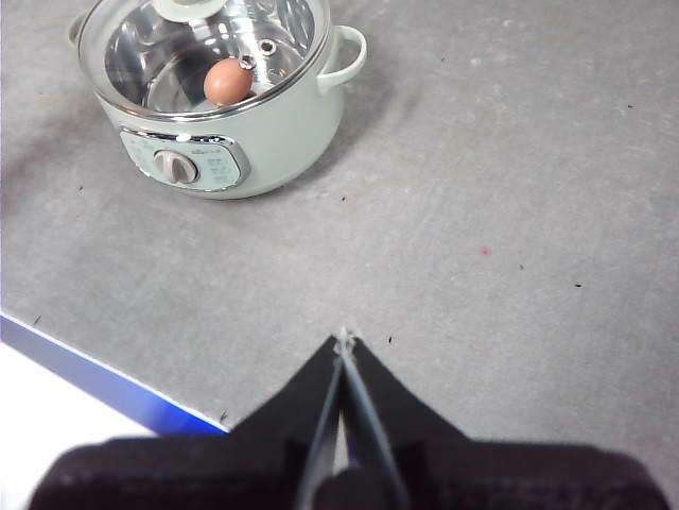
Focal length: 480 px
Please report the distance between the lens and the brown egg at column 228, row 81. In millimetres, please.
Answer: The brown egg at column 228, row 81 sits about 485 mm away.
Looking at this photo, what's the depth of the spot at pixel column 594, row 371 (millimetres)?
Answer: The depth is 415 mm.
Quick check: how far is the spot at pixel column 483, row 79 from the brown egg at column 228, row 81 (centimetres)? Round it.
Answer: Around 30 cm.
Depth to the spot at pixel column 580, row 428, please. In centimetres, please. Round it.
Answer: The spot at pixel column 580, row 428 sits about 39 cm away.
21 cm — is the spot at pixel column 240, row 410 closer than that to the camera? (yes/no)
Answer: No
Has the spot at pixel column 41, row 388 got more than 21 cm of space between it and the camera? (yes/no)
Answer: Yes
